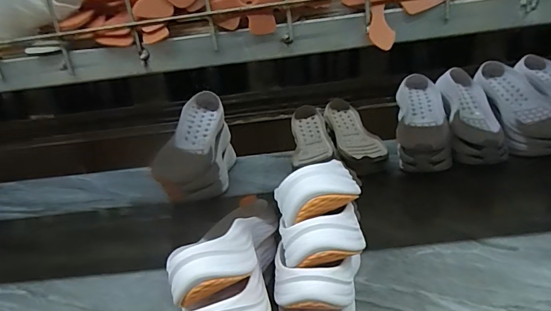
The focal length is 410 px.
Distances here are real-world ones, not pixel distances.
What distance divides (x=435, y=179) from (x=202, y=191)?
511mm

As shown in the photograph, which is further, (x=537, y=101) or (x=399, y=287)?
(x=537, y=101)

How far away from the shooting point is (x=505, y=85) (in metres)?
0.981

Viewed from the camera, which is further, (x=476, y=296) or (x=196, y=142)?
(x=196, y=142)

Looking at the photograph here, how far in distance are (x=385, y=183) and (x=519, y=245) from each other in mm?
302

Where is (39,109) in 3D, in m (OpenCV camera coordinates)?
(-1.342, -0.260, 2.355)

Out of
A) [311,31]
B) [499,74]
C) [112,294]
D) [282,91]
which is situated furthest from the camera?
[282,91]

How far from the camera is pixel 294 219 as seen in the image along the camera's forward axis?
1.490 feet

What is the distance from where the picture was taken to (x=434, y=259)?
628 millimetres

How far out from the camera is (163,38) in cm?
36.9

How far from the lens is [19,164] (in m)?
1.866

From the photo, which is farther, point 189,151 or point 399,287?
point 189,151

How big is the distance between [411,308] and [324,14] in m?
0.400

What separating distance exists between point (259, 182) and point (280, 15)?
2.129 ft

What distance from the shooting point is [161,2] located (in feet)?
1.167

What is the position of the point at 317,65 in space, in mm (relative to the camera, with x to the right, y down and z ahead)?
(224, -480, 2217)

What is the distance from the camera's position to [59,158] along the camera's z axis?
6.175 ft

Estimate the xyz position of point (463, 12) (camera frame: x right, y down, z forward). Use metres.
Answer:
(0.161, -0.122, 0.353)

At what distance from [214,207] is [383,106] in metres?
1.086

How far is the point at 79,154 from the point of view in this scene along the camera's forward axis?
189.8 cm

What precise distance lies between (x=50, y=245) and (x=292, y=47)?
70.5 centimetres

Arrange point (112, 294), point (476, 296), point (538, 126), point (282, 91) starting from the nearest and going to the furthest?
point (476, 296) < point (112, 294) < point (538, 126) < point (282, 91)

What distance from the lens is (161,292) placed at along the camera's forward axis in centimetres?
64.0
